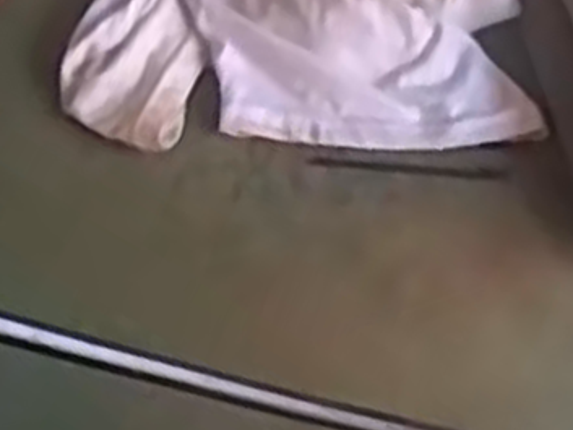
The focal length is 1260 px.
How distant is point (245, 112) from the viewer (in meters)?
0.667

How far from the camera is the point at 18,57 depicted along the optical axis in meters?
0.681

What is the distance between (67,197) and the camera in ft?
2.086

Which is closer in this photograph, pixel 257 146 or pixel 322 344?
pixel 322 344

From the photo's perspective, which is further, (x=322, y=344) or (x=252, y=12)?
(x=252, y=12)

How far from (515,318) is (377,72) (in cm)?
15.7

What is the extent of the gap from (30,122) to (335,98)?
0.530 ft

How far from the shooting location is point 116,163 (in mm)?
653

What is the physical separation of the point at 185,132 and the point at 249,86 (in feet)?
0.139

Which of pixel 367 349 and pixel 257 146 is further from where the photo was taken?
pixel 257 146

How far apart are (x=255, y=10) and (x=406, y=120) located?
104mm

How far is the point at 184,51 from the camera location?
2.251 ft

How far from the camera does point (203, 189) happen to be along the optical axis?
2.135 feet

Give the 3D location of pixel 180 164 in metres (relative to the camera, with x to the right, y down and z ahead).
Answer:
(-0.055, -0.026, 0.658)

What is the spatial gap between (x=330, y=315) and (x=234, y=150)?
111 millimetres

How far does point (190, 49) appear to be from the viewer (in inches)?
27.01

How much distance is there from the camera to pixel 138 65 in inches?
26.62

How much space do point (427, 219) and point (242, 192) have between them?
0.314 ft

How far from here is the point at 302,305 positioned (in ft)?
2.001

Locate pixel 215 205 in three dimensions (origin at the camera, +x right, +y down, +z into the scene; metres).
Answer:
(-0.036, -0.005, 0.645)

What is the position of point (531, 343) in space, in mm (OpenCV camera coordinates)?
(117, 61, 605)
